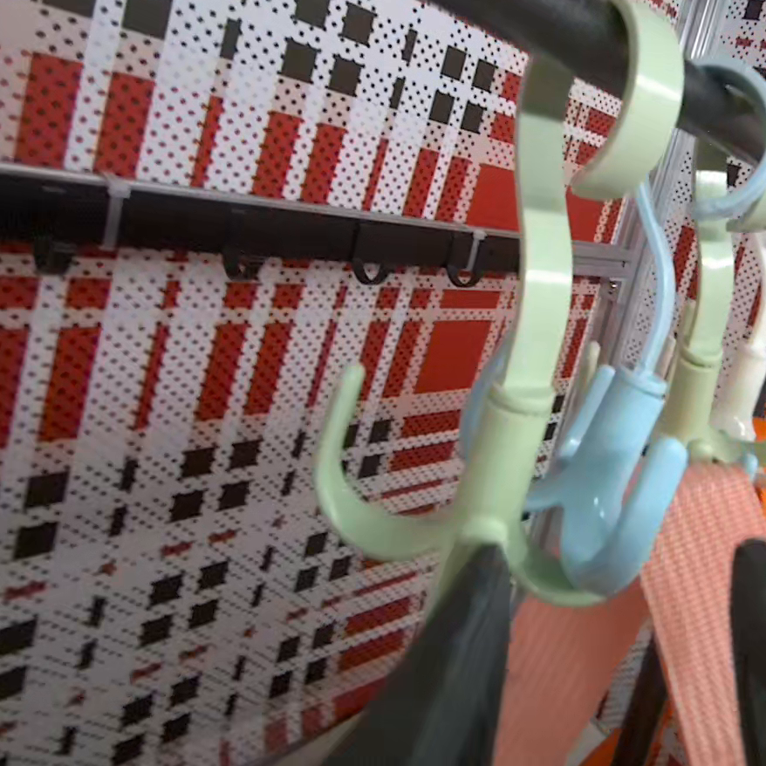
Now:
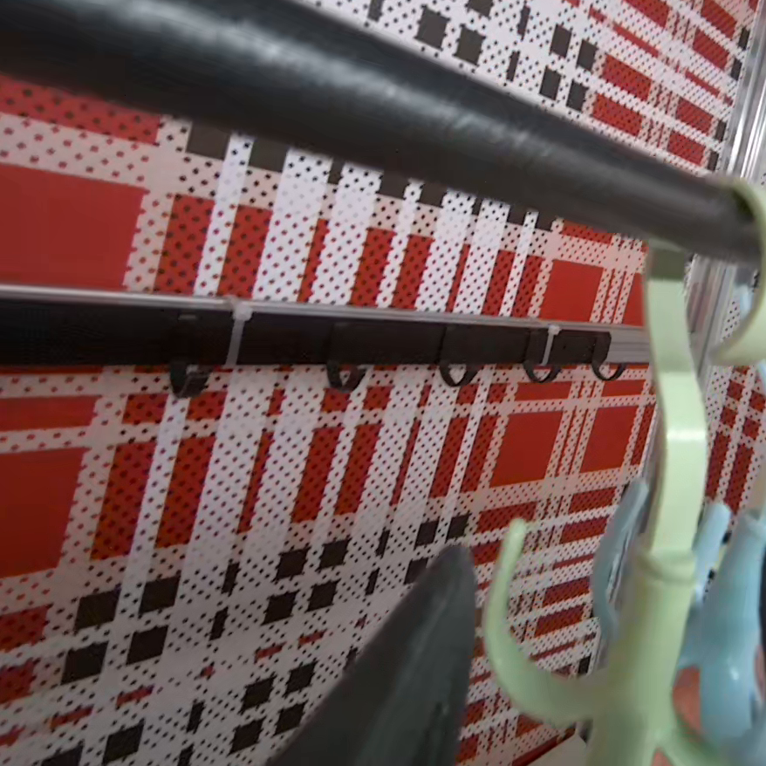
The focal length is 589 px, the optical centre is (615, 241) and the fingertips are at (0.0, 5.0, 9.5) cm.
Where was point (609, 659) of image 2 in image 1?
[459, 495]
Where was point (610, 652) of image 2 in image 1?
[462, 488]
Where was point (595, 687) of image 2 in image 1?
[442, 522]
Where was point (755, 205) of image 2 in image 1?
[628, 17]
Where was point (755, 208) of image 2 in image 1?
[628, 20]
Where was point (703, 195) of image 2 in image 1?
[582, 3]
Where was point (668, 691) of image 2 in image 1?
[518, 519]
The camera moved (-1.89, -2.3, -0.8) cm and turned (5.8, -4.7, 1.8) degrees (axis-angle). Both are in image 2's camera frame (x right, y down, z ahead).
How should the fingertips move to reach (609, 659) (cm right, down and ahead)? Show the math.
Same point in image 1: (459, 495)
Lens distortion: small, but non-square pixels can throw off triangulation
Estimated depth ~ 13.4 cm
Right of the camera ~ -0.2 cm
Down from the camera ~ 8.9 cm
Offset = (right, down, depth) - fingertips = (-0.2, 8.9, 13.4) - (0.0, 5.0, 9.5) = (-0.2, 3.9, 3.9) cm
Between the fingers? no
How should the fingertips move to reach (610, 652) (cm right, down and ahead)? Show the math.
Same point in image 1: (462, 488)
Lens distortion: small, but non-square pixels can throw off triangulation
Estimated depth ~ 13.5 cm
Right of the camera ~ -0.1 cm
Down from the camera ~ 8.8 cm
Offset = (right, down, depth) - fingertips = (-0.1, 8.8, 13.5) - (0.0, 5.0, 9.5) = (-0.1, 3.8, 4.0) cm
Between the fingers? no
